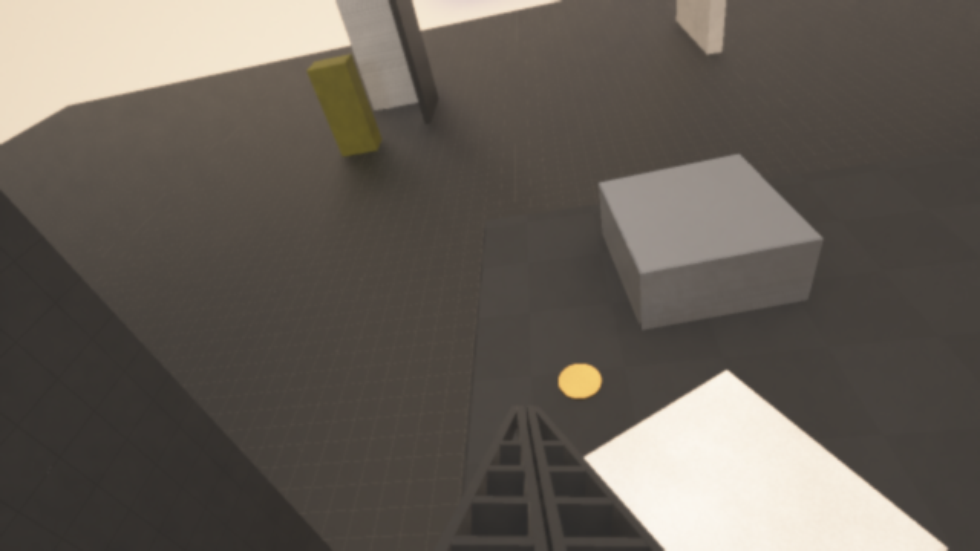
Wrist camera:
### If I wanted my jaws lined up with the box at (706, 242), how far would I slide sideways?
3.5 inches right

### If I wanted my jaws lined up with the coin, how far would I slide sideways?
1.2 inches right

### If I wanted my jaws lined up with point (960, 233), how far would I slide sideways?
9.0 inches right

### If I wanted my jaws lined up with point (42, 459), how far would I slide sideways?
13.6 inches left

